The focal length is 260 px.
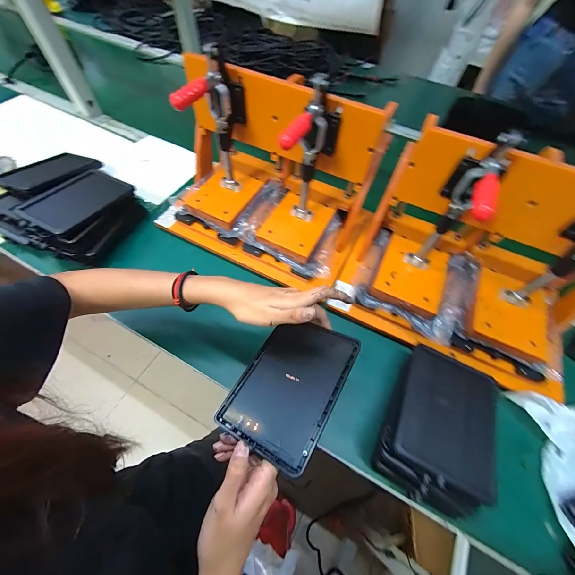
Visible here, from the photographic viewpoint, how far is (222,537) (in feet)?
0.76

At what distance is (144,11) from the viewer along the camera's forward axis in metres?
1.14

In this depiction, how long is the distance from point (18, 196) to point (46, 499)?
0.60m

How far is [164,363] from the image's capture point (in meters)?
1.15

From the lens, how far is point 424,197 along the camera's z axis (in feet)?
1.31

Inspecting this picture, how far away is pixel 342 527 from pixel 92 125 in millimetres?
1487

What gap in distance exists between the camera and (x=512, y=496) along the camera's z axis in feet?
1.19

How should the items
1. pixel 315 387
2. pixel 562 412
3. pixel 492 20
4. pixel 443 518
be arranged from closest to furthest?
1. pixel 315 387
2. pixel 443 518
3. pixel 562 412
4. pixel 492 20

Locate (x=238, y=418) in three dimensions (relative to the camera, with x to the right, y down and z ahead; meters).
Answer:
(-0.056, 0.150, 0.300)

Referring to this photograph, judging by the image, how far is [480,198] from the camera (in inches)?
10.83

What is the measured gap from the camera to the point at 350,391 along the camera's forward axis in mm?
403

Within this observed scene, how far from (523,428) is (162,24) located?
5.737ft

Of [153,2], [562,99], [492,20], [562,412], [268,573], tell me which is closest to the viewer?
[562,412]

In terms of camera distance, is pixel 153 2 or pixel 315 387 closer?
pixel 315 387

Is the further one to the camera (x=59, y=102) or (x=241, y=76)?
(x=59, y=102)

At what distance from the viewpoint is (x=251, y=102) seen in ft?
1.36

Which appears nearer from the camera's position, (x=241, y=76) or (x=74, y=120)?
(x=241, y=76)

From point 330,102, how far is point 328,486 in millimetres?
1124

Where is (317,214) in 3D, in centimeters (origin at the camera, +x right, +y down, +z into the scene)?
(5.9, -14.4, 52.2)

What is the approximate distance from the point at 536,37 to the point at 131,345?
1884 mm

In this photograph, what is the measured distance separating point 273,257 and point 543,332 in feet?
1.46

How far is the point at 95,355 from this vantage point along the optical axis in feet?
3.70

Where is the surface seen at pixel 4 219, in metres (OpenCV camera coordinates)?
(-0.529, -0.128, 0.493)
